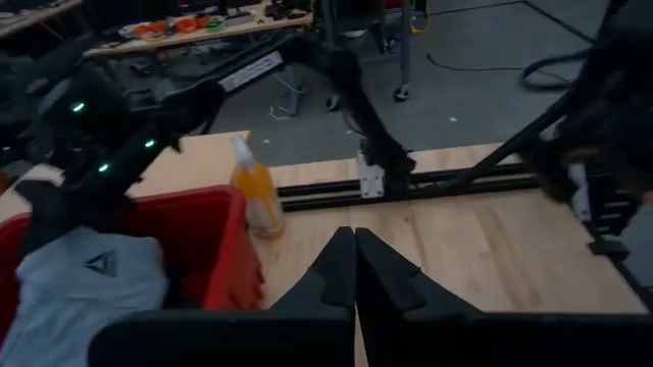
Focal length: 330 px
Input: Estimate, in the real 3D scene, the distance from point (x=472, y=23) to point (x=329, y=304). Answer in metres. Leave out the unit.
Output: 5.078
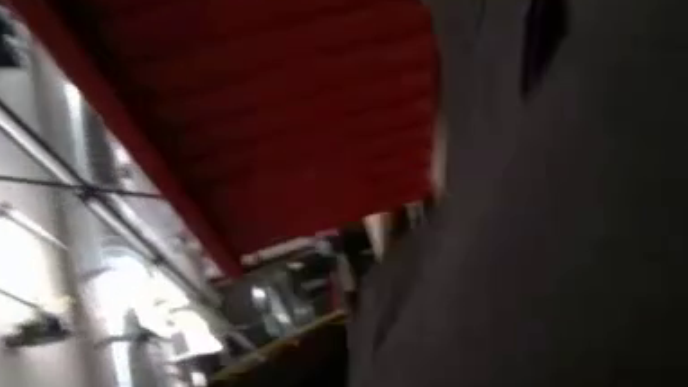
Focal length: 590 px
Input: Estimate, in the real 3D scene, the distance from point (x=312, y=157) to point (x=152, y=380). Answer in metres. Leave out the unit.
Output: 4.275
